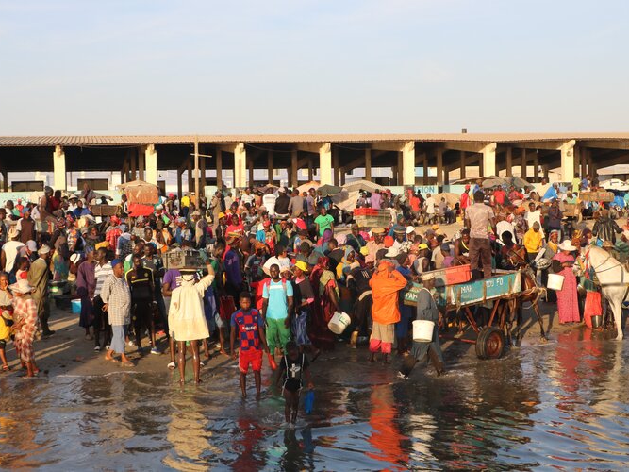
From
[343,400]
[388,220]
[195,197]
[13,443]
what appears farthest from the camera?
[195,197]

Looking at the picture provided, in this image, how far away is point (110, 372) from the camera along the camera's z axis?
13811 millimetres

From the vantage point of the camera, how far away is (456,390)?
41.5 ft

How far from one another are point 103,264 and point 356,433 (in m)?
6.48

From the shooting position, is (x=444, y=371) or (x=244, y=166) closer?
(x=444, y=371)

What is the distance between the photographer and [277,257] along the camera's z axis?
50.1ft

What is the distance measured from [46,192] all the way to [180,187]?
2032cm

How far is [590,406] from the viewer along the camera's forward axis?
11748mm

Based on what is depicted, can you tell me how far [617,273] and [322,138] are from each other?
18.5 m

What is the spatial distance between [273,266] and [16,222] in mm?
11291

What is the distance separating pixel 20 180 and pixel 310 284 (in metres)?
41.1

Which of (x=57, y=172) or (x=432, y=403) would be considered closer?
(x=432, y=403)

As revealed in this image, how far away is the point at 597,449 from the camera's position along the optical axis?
10.0m

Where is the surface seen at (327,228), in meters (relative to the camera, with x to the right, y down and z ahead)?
(0.31, -0.17, 20.81)

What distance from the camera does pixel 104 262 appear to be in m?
15.2

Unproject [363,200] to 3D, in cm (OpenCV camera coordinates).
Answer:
(160, -115, 2853)

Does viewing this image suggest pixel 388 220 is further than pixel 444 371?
Yes

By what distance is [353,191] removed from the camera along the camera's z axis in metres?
29.6

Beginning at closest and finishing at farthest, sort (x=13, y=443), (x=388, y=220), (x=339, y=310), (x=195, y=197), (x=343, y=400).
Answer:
1. (x=13, y=443)
2. (x=343, y=400)
3. (x=339, y=310)
4. (x=388, y=220)
5. (x=195, y=197)

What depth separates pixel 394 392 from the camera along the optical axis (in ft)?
41.3

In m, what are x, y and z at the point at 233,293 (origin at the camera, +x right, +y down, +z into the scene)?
(-1.45, 1.02, 15.67)

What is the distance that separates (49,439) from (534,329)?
10256 mm

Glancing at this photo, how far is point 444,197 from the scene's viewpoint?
1187 inches
